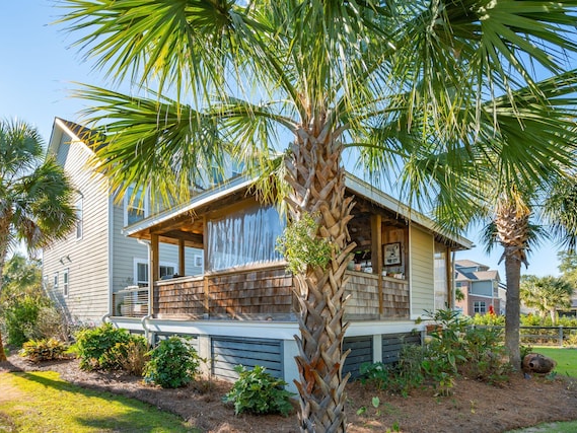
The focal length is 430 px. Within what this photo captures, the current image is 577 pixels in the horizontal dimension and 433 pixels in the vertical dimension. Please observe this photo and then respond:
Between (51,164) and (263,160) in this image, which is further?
(51,164)

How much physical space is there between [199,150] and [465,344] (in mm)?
7070

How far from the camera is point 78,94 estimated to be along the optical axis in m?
4.21

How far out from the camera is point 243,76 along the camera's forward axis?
12.5 feet

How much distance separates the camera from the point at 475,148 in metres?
4.98

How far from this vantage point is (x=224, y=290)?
30.1 ft

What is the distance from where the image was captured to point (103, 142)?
463 cm

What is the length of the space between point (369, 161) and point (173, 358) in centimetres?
536

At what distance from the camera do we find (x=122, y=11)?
10.4 feet

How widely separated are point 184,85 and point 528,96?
3.19 metres

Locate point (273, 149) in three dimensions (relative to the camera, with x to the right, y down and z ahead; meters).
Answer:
(-0.21, -0.93, 6.00)

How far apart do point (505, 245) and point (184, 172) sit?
326 inches

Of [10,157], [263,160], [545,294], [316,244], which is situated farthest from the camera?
[545,294]

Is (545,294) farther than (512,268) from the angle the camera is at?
Yes

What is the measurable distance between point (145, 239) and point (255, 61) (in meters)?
10.1

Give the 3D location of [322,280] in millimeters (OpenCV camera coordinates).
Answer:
(354, 655, 4400)

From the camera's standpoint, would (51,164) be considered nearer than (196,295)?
No

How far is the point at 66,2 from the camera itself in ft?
10.5

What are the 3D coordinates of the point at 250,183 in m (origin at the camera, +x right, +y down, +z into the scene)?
(-0.66, -0.59, 7.59)

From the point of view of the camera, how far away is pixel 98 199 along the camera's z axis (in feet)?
54.5

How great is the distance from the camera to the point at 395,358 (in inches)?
385

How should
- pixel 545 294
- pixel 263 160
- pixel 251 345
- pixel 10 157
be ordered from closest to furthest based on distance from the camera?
pixel 263 160, pixel 251 345, pixel 10 157, pixel 545 294

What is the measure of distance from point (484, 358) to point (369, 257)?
3.77 metres
